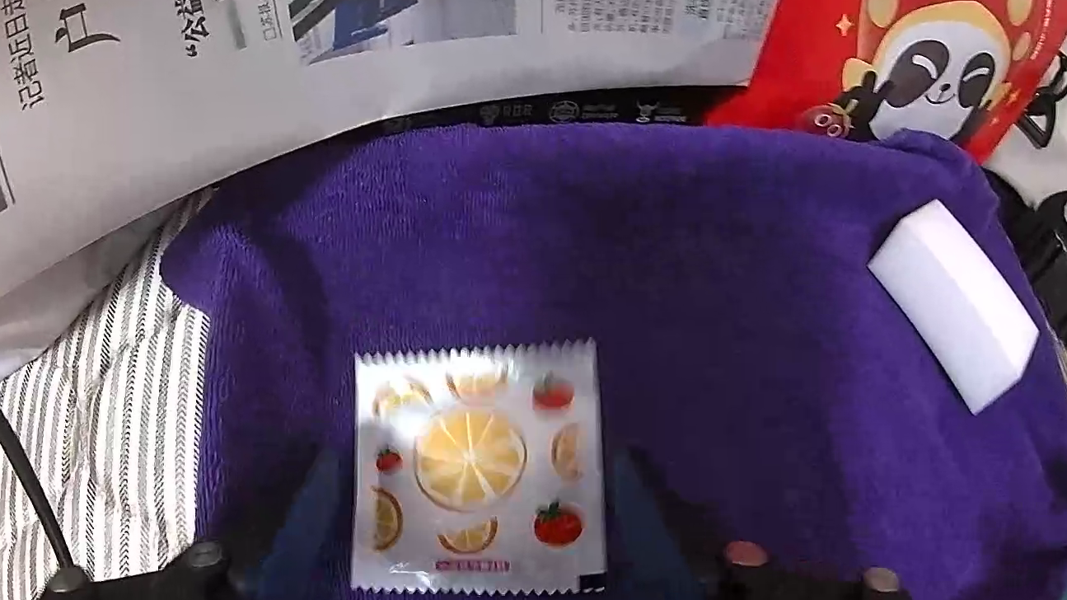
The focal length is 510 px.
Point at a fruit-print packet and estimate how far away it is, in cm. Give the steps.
Position in the image: (479, 447)
Edge pixels: (356, 474), (601, 466)
Span in pixels = √((601 − 356)² + (474 − 466)²) = 245 px
Physical span ≈ 6.6 cm
Depth = focal length × physical span ÷ span in pixels = 510 × 6.6 ÷ 245 = 13.7 cm
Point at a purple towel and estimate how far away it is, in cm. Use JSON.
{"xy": [768, 373], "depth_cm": 14.4}
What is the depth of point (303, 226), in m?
0.140
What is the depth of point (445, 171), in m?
0.145
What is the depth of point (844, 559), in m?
0.115
